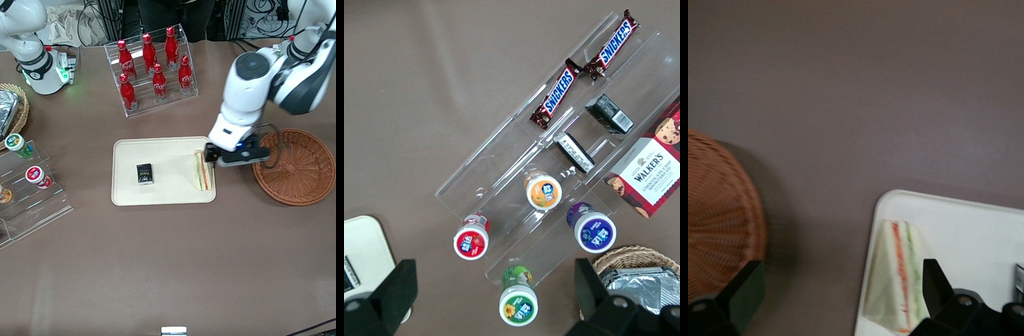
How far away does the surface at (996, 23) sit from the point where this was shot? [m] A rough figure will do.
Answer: In this image, the depth of the surface at (996, 23) is roughly 0.40 metres.
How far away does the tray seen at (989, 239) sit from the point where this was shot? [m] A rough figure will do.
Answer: In this image, the depth of the tray seen at (989, 239) is roughly 0.39 metres.
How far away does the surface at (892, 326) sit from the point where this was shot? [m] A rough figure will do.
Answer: In this image, the depth of the surface at (892, 326) is roughly 0.39 metres.
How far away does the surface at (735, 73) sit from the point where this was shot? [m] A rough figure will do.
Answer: In this image, the depth of the surface at (735, 73) is roughly 0.41 metres.
